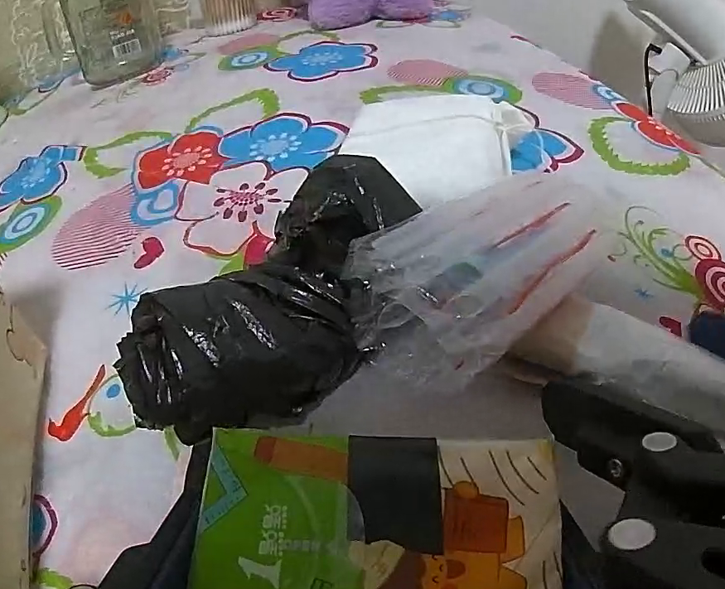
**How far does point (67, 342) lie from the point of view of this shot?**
17.2 centimeters.

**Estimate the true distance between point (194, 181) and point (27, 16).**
43.4 centimeters.

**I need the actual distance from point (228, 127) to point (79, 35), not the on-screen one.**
22.4 centimeters.

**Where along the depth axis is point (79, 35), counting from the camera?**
35.4 centimeters.

